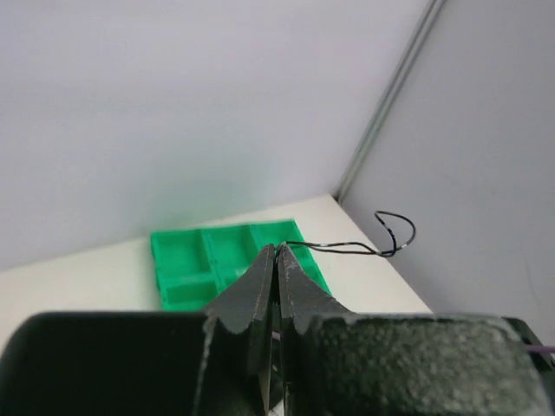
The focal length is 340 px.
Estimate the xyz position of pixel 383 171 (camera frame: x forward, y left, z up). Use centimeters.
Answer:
(101.9, -31.1, 12.6)

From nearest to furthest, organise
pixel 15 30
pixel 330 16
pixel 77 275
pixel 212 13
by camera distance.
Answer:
pixel 15 30 < pixel 212 13 < pixel 330 16 < pixel 77 275

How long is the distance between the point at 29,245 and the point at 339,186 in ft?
2.87

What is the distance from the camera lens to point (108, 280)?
0.74 metres

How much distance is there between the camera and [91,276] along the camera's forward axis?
2.420 feet

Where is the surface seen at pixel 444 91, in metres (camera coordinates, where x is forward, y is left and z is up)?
(0.818, -0.399, 0.295)

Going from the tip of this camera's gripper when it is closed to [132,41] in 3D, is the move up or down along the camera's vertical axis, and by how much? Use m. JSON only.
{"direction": "up", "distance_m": 0.286}

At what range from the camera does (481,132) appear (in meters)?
0.77

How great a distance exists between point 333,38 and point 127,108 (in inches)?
17.56

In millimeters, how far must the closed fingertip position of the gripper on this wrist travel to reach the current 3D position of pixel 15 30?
527

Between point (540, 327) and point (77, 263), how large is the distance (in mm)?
1040

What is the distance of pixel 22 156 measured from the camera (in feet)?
1.84

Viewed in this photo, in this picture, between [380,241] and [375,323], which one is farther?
[380,241]

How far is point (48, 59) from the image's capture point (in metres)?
0.49

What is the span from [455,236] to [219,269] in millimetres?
600

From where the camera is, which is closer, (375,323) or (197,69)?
(375,323)

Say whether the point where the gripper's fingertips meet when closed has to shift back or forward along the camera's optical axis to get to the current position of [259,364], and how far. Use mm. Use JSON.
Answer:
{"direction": "back", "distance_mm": 97}

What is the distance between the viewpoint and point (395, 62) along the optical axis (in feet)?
2.87

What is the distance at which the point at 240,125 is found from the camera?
0.76m

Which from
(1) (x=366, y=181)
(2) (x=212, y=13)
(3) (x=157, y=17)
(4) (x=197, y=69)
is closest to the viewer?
(3) (x=157, y=17)

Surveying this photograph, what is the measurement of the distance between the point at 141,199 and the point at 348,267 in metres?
0.56

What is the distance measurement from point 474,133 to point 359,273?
45.2 cm

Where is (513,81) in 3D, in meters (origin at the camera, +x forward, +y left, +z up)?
(0.697, -0.485, 0.272)

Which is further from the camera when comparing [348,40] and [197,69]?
[348,40]

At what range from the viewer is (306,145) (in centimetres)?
92.3

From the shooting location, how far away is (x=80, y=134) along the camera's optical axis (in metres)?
0.59

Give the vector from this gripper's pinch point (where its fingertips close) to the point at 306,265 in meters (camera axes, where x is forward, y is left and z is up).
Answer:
(0.664, -0.065, -0.108)
